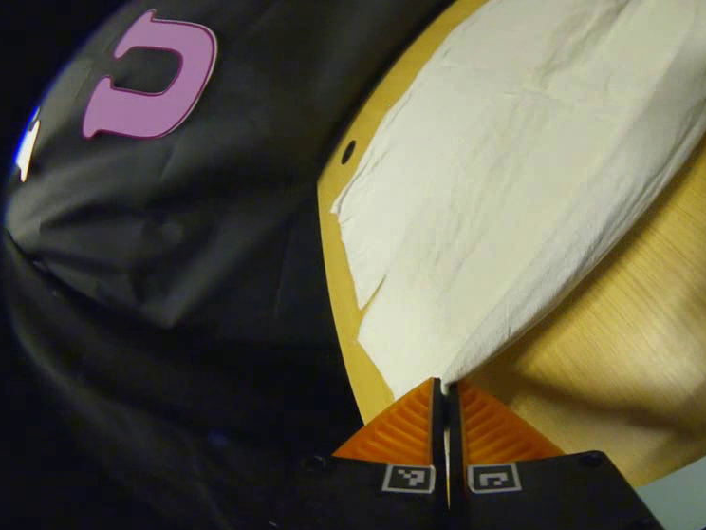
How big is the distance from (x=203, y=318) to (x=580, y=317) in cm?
76.8

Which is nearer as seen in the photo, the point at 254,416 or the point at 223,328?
the point at 254,416

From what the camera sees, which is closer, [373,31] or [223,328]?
[373,31]

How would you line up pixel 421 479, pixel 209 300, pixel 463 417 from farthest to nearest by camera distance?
pixel 209 300
pixel 463 417
pixel 421 479

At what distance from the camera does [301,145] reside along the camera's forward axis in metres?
0.62

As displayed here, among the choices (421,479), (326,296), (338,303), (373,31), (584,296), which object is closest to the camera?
(421,479)

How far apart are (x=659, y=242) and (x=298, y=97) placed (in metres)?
0.64

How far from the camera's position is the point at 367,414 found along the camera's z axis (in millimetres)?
288

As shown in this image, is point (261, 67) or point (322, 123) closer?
point (261, 67)

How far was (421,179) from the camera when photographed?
0.27 metres

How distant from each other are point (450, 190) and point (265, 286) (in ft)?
2.00

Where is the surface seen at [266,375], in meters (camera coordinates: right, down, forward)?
(-0.220, 0.283, 0.651)

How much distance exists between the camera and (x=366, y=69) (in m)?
0.52

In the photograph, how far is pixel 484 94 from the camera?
0.21 m

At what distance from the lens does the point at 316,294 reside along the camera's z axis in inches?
30.95

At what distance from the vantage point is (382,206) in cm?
33.2

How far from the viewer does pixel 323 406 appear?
2.057ft

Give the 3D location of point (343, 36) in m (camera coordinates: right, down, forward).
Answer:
(-0.070, -0.508, 0.450)

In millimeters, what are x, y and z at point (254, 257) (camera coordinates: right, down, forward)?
(-241, -17, 709)

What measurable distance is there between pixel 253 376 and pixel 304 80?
0.71 meters

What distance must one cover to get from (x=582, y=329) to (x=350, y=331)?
0.835 feet

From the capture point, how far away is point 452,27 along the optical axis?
33.5cm

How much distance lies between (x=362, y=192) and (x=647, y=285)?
0.35 meters
